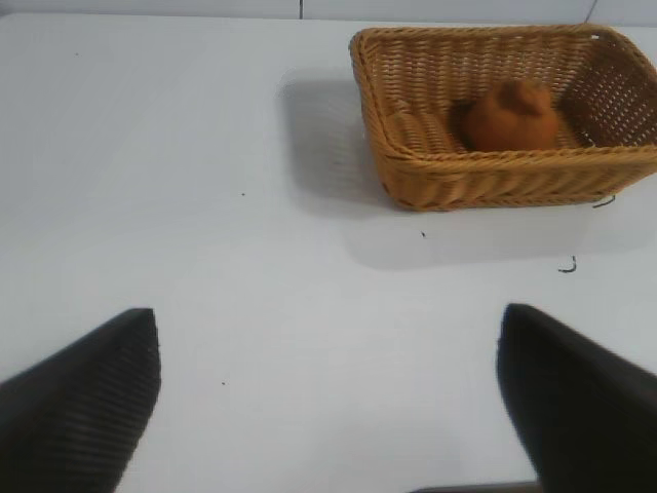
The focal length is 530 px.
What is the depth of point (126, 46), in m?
0.607
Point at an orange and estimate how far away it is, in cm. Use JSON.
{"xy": [509, 116], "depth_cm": 47.4}
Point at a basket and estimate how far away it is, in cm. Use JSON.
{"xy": [493, 174], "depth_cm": 41.5}
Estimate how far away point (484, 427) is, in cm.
36.3
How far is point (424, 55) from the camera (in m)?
0.517
